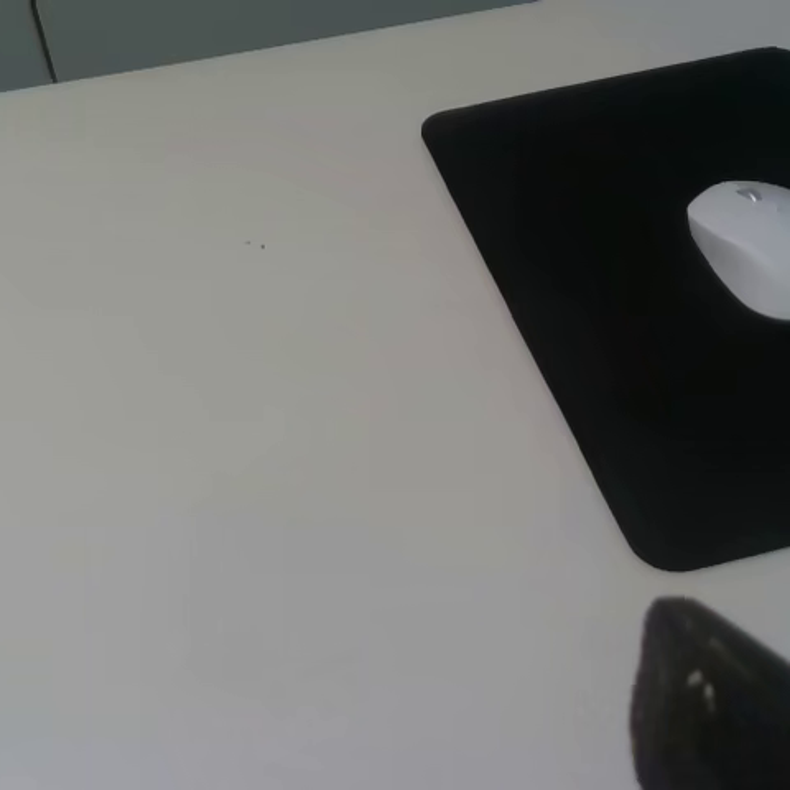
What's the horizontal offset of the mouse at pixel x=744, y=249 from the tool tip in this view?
right 22.6 centimeters
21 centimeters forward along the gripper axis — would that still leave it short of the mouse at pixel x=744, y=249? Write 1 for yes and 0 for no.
1
